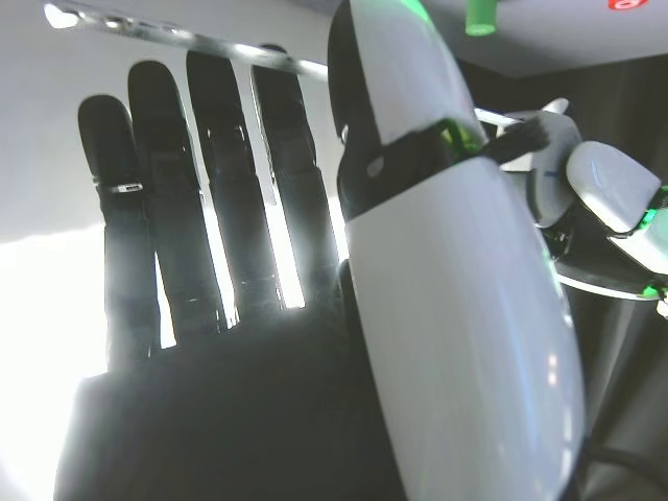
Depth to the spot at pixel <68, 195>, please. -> approximately 9.4 in
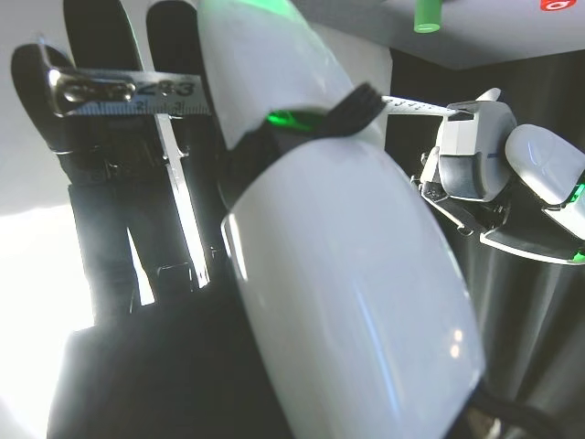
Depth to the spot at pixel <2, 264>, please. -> approximately 8.8 in
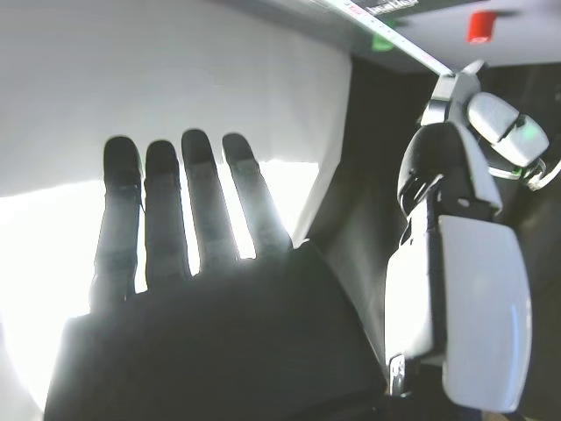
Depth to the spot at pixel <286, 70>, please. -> approximately 16.5 in
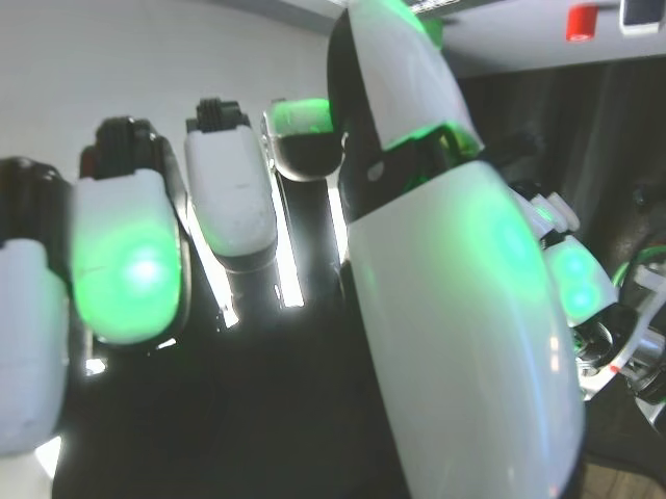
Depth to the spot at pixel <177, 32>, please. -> approximately 12.0 in
